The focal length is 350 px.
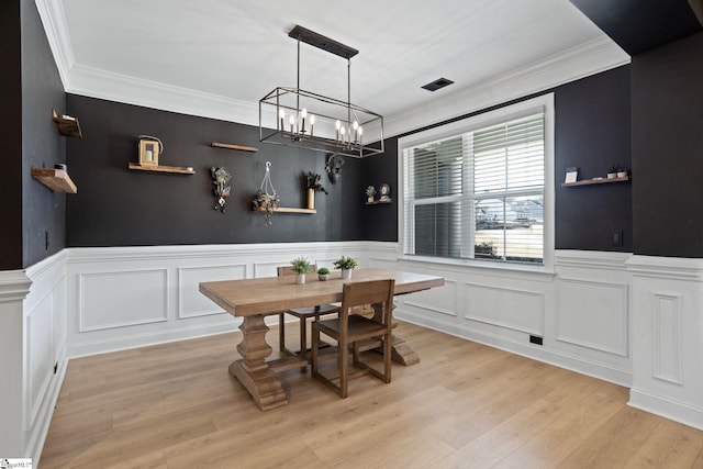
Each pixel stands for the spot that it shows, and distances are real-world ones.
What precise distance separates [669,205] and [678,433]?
1369mm

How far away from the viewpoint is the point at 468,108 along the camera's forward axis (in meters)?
3.82

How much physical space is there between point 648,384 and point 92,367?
4.30m

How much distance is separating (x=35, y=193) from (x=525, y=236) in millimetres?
3798

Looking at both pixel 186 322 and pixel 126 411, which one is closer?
pixel 126 411

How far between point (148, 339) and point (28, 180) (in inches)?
91.9

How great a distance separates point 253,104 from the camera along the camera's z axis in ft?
13.9

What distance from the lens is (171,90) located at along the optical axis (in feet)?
12.2

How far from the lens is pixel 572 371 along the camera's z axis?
9.81 feet

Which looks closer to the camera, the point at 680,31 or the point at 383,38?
the point at 680,31

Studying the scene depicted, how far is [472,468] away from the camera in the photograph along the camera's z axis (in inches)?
70.8

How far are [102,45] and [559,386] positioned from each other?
451 cm

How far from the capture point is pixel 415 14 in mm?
2463

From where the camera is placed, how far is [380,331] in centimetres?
275

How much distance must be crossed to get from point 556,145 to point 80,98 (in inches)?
173

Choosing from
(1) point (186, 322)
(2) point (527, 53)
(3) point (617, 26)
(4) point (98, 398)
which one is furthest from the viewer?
(1) point (186, 322)

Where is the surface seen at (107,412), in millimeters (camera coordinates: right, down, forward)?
(-1612, 1173, 2340)

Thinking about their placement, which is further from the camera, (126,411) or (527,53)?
(527,53)

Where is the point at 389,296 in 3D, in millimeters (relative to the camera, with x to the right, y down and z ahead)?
(291, 472, 2723)

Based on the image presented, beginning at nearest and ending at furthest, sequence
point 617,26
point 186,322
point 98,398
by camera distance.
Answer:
point 617,26 → point 98,398 → point 186,322

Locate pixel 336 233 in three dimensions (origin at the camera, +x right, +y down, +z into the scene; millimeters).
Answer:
(-212, -16, 5066)

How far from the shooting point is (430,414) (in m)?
2.32

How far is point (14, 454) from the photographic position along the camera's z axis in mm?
1628
